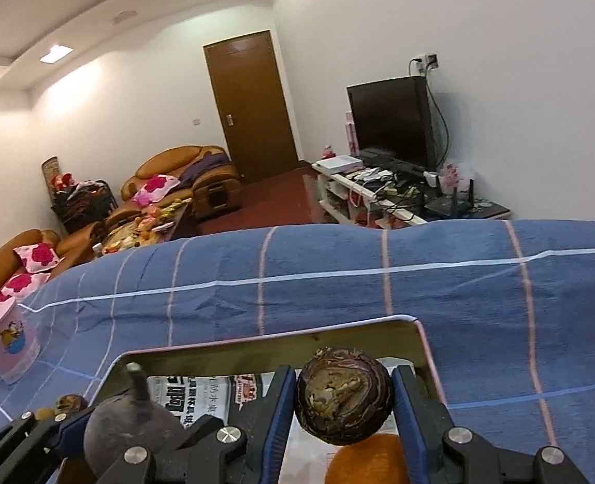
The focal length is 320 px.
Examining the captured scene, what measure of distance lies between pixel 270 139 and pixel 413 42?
3.058m

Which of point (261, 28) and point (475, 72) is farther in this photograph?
point (261, 28)

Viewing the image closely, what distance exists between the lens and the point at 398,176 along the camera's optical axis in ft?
4.881

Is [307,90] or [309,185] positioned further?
[309,185]

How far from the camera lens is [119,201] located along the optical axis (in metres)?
3.873

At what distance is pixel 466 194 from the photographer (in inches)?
41.65

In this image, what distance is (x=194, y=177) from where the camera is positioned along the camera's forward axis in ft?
10.892

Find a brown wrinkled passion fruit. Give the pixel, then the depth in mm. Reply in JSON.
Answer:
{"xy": [345, 401], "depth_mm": 94}

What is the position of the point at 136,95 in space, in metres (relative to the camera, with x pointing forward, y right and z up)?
(3.519, -2.154, 1.993)

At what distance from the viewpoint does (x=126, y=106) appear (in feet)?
11.561

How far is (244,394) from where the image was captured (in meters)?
0.183

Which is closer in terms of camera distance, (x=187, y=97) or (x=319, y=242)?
(x=319, y=242)

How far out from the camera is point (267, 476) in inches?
2.44

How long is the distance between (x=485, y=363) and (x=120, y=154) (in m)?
4.523

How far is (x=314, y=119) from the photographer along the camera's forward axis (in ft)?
10.936

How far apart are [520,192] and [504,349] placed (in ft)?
3.693

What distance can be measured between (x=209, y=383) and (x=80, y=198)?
4095 mm

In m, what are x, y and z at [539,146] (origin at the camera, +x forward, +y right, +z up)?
(0.825, 0.798, 0.369)
